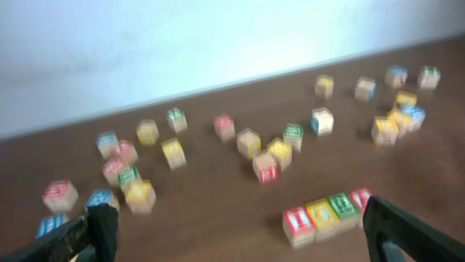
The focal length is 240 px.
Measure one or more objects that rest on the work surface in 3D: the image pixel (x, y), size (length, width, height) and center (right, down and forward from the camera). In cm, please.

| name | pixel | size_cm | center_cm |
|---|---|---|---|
| yellow letter block | [320, 211] | [5.7, 3.2, 3.0] | [11.4, 11.0, 31.1] |

